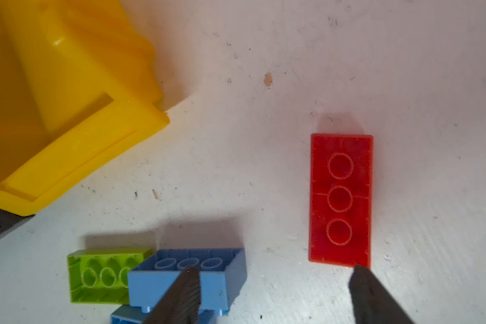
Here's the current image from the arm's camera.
[request] What advance is still needed to bring the fingertips level with the blue brick @ (x=222, y=263) in centimetres? Return JSON.
[reply] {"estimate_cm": 5.5}
[request] Left or right of the claw is the lime green lego @ (x=97, y=268)? Return JSON.
[reply] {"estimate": "left"}
[request] Using the camera on my hand, how far up or down is the yellow container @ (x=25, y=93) from where I point in centimetres? Return JSON. Positive means up.
[reply] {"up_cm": 0.7}
[request] In which direction and by how much should the end effector translate sideways to align with the yellow container in centimetres? Return JSON. Positive means right.
[reply] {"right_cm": -19.2}
[request] How far is the blue brick @ (x=222, y=263) displaced sideways from the gripper fingers in centimetres? Return JSON. Use signs: + is right.
[reply] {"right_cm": -2.8}
[request] Along the approach axis only, how far from the fingertips to the lime green lego @ (x=97, y=268) in centimetres? Return JSON.
[reply] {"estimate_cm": 7.4}
